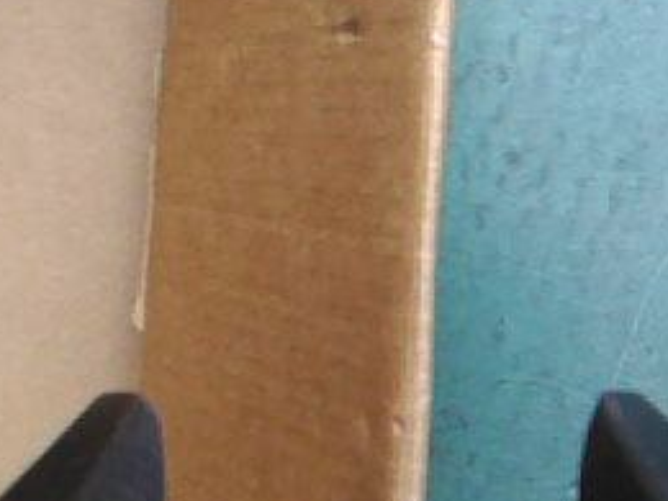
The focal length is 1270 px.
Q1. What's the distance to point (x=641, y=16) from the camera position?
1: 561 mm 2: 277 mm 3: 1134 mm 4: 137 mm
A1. 2

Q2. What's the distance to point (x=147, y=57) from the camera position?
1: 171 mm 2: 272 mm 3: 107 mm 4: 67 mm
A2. 2

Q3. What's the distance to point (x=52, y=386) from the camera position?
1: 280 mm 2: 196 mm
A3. 1

